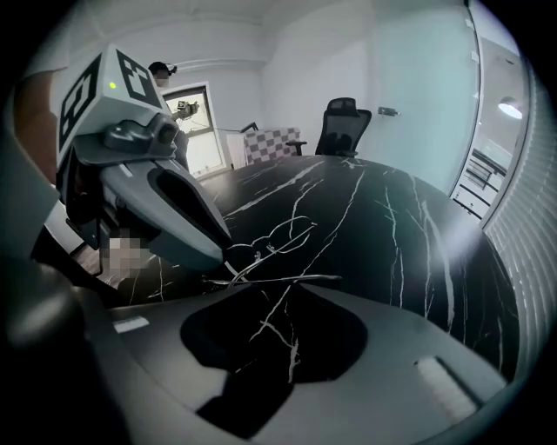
**Question:** What is the distance between point (218,190) and point (391,255), measured point to point? Answer in centimeters.
**Answer:** 38.0 cm

**Question:** camera-to-point (199,145) minus camera-to-point (377,243)? Answer in centimeters.
**Answer:** 208.7 cm

**Question:** Is point (198,173) nearer to the camera than point (209,279), or the other way round?
**Answer:** Point (209,279)

**Question:** Point (190,135) — depth? Answer in centimeters.
**Answer:** 203.8 cm

**Question:** Please determine whether point (391,255) is closer to the camera than point (218,190). (yes/no)
**Answer:** Yes

**Question:** Could you tell me how far apart point (209,279) and point (377,243) really are? Answer in centimeters.
**Answer:** 22.6 cm

